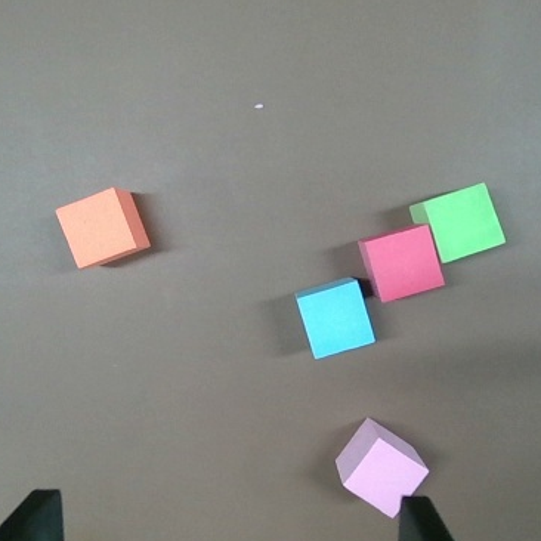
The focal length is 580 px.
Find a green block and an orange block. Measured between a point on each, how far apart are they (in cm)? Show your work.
Green block: at (461, 219), depth: about 52.6 cm
Orange block: at (104, 228), depth: about 53.4 cm
Gap across the image: about 33.1 cm
Depth gap = 53.4 - 52.6 = 0.8 cm
Total distance = sqrt(gap across the image^2 + depth gap^2) = sqrt(33.1^2 + 0.8^2) = 33.1 cm
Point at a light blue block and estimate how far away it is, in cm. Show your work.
Location: (333, 309)
Edges: (325, 284), (345, 350)
Size in pixels = sqrt((345 - 325)^2 + (350 - 284)^2) = 69 px
True size: about 6.6 cm
Distance from the camera = focal length * true size / size in pixels = 580 * 6.6 / 69 = 55.5 cm
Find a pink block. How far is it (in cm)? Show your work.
Location: (402, 263)
Edges: (368, 272), (436, 253)
Size in pixels = sqrt((436 - 368)^2 + (272 - 253)^2) = 71 px
True size: about 6.6 cm
Distance from the camera = focal length * true size / size in pixels = 580 * 6.6 / 71 = 53.9 cm
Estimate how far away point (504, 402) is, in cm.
60.5
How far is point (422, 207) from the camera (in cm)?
53.8
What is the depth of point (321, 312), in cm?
53.9
